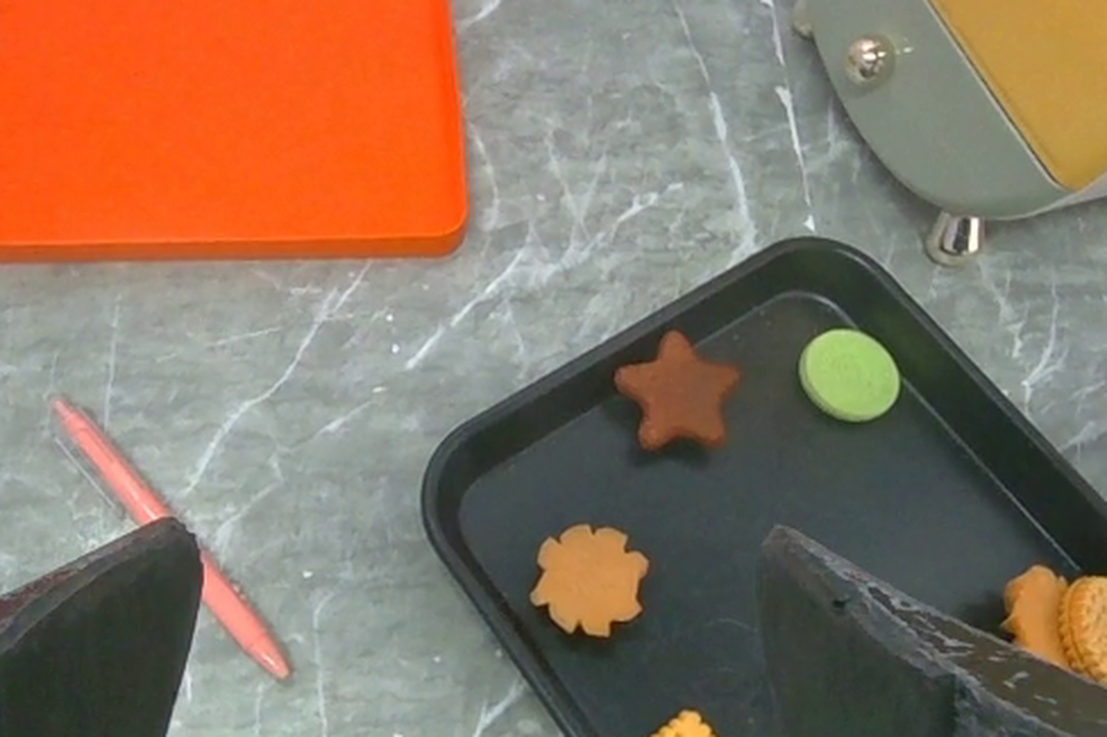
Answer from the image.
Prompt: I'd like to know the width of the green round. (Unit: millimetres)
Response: 44

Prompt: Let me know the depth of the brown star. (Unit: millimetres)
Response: 407

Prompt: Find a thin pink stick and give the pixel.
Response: 237,613

